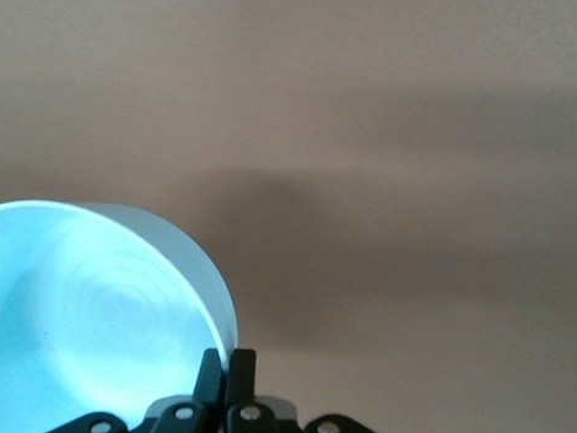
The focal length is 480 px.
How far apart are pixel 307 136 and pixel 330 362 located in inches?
5.98

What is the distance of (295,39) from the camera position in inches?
9.83

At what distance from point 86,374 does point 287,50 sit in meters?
0.185

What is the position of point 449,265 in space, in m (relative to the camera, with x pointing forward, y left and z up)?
(0.292, -0.097, -0.029)

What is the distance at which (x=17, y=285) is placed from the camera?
0.181 metres

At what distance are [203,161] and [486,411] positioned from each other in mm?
251

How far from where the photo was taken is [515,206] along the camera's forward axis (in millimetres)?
277

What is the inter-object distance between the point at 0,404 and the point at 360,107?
8.47 inches

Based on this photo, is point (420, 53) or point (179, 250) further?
point (420, 53)

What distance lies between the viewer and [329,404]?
33.1cm

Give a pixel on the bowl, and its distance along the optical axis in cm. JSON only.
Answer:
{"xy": [64, 325], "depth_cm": 19.2}

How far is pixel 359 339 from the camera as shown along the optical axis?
31.2 cm

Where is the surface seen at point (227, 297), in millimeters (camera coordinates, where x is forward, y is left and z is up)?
(169, 22, -29)

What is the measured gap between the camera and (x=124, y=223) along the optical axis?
14.0 centimetres

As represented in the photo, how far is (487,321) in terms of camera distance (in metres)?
0.304

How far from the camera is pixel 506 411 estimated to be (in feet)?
1.074

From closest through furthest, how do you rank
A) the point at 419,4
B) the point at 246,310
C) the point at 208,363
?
the point at 208,363
the point at 419,4
the point at 246,310

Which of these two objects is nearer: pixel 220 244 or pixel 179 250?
pixel 179 250
